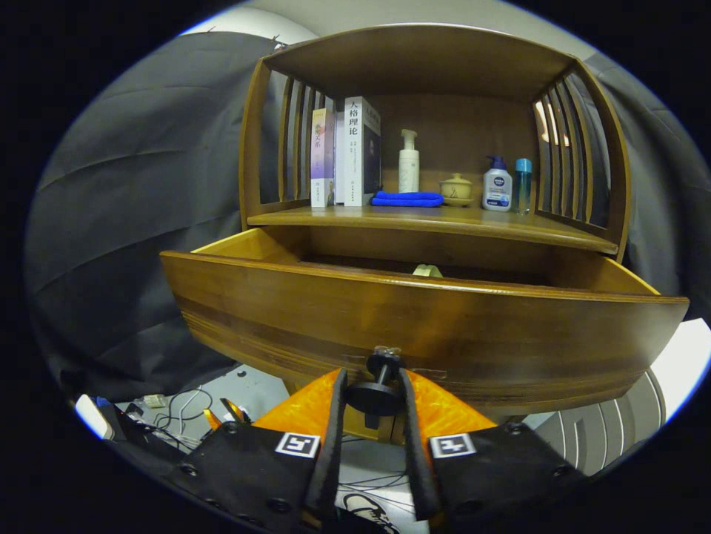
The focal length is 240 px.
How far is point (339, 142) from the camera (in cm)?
39.7
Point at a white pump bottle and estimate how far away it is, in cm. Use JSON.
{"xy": [407, 154], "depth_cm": 44.3}
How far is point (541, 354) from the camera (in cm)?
13.0
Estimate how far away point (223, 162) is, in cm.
69.2
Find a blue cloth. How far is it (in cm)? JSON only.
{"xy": [424, 199], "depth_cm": 42.8}
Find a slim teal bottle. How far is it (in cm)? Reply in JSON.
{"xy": [523, 165], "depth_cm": 39.1}
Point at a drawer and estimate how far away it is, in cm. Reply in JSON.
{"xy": [539, 328], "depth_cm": 12.3}
